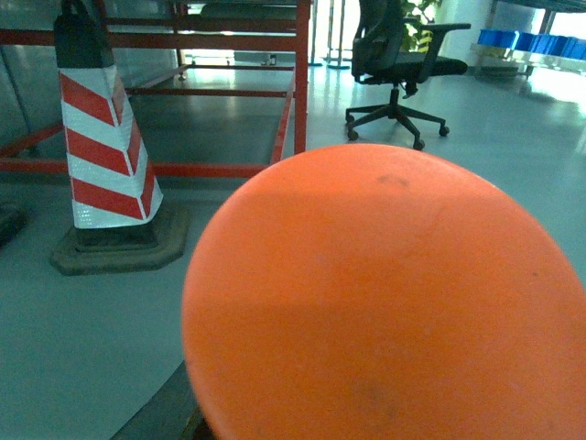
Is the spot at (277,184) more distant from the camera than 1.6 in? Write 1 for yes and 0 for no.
1
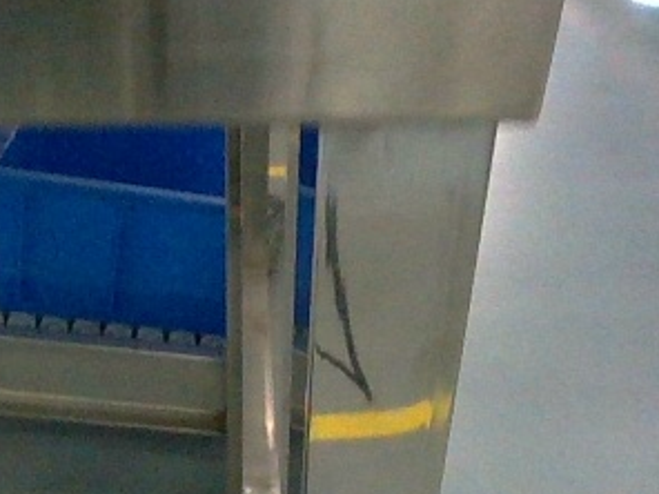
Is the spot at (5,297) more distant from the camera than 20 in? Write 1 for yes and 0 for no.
1
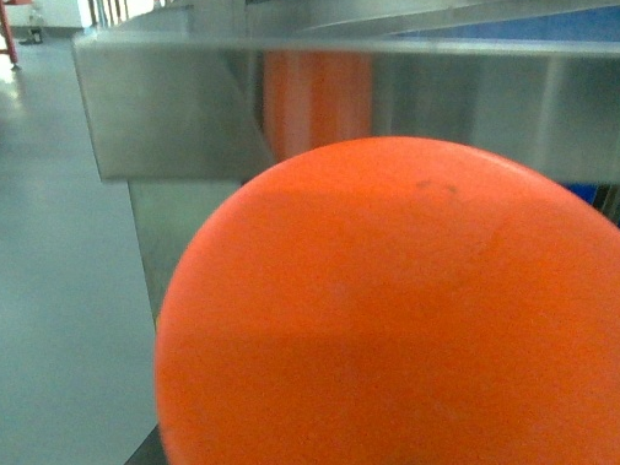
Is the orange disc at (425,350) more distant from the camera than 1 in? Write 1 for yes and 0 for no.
1
